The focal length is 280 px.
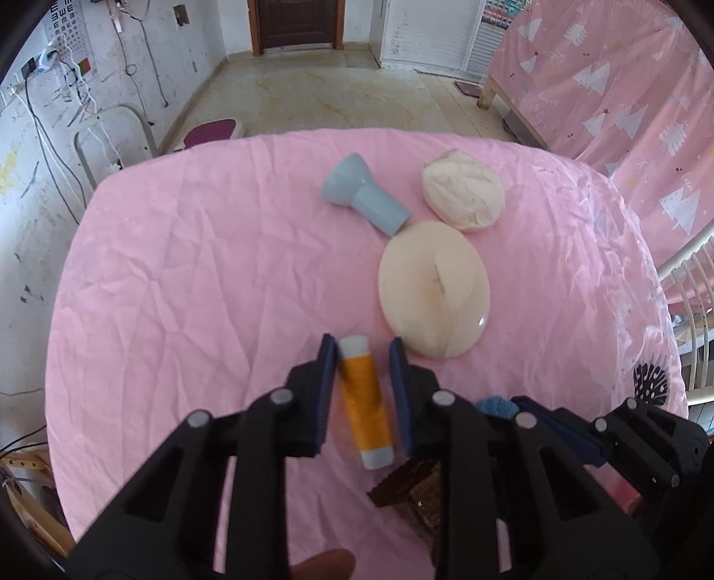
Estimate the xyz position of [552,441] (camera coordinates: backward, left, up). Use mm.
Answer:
(-53, -54, -45)

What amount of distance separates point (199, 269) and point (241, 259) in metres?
0.026

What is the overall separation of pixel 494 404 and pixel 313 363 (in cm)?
8.0

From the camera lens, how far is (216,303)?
128mm

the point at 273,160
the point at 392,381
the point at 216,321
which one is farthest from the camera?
the point at 273,160

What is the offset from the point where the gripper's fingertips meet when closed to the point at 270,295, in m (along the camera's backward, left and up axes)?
(-0.003, 0.045, 0.028)

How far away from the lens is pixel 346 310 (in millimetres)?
133

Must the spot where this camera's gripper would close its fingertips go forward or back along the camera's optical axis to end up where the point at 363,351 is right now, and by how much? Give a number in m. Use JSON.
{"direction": "back", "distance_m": 0.019}

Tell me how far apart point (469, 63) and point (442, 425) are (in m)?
2.736

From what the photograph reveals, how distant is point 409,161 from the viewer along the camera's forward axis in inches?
7.09

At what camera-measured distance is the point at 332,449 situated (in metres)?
0.105

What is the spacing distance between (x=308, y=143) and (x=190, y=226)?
0.101m

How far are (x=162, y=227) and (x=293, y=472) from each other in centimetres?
16.2

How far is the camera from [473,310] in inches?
5.11

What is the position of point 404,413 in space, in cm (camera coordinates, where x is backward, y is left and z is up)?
(-7.8, -1.4, -4.1)

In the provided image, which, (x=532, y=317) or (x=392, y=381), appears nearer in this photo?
(x=392, y=381)

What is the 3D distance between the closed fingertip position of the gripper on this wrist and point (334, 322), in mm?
20

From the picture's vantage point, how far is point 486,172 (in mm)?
140

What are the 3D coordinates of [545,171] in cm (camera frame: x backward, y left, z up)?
(-19.0, -16.4, 9.8)

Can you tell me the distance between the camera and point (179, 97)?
1214mm

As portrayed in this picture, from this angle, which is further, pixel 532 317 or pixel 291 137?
pixel 291 137

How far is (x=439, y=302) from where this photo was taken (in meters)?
0.120

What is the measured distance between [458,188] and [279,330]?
0.121 metres

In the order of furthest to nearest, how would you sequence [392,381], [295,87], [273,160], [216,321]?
[295,87] → [273,160] → [216,321] → [392,381]

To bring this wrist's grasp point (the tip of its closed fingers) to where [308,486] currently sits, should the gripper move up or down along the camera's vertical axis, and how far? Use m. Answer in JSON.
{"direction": "down", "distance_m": 0.056}

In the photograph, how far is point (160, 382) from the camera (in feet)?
0.349

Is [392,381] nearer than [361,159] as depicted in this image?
Yes
